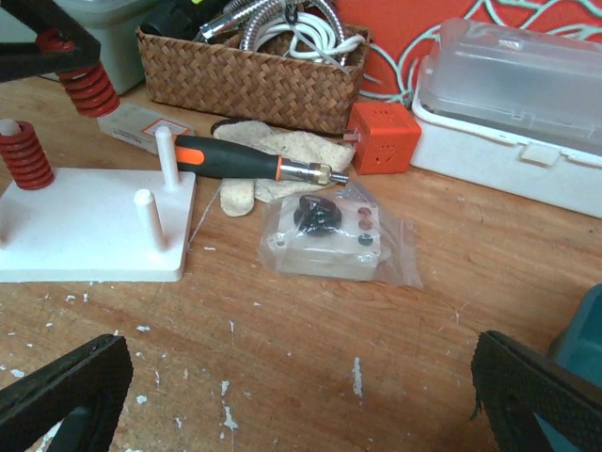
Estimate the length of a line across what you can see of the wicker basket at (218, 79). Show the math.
True size ≈ 25.9 cm
Opposite edges: (145, 82), (361, 79)
Size in the image = √((361 − 145)² + (82 − 79)²) = 216 px
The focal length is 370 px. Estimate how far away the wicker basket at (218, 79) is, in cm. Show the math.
Depth = focal length × true size / size in the image = 370 × 25.9 / 216 = 44.4 cm
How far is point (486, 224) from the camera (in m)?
0.378
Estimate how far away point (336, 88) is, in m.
0.397
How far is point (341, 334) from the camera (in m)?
0.273
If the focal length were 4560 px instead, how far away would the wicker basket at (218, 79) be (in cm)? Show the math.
Depth = focal length × true size / size in the image = 4560 × 25.9 / 216 = 546.8 cm
